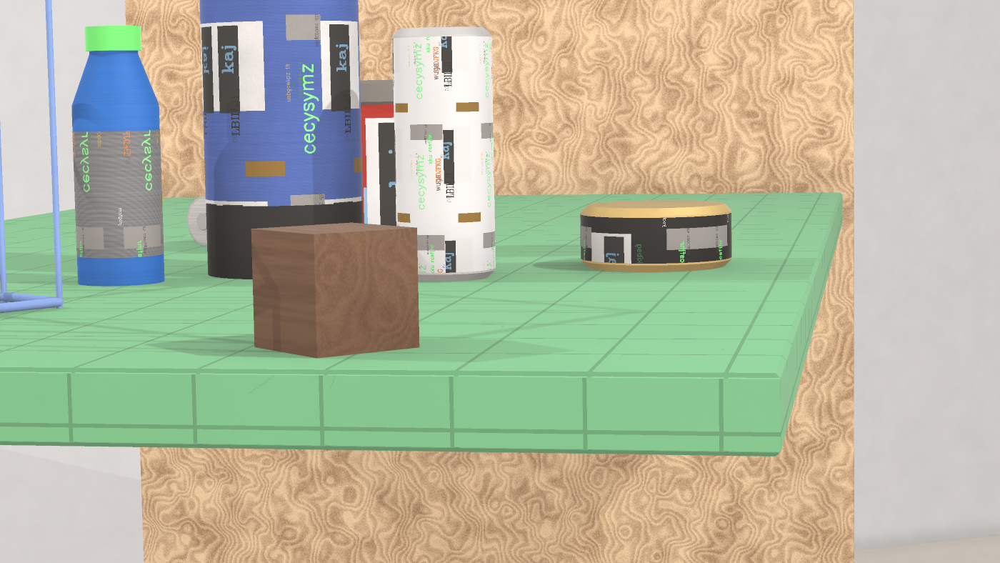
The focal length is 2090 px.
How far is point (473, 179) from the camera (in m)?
1.104
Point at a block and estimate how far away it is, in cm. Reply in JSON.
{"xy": [335, 289], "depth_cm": 80.3}
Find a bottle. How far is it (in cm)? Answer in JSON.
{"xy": [117, 164], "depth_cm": 110.8}
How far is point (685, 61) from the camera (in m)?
1.941
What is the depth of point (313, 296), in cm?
79.9
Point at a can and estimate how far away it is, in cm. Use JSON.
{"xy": [656, 236], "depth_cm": 113.7}
